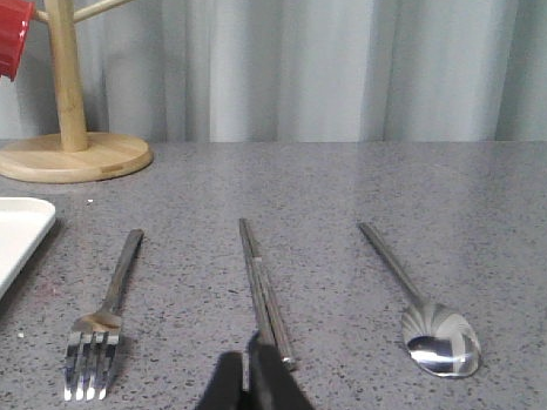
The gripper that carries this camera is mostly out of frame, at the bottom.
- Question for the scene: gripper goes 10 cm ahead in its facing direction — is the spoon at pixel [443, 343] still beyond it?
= yep
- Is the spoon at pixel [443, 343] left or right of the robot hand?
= right
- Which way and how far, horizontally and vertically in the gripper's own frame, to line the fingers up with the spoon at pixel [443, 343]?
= right: 9.8 cm and down: 8.4 cm
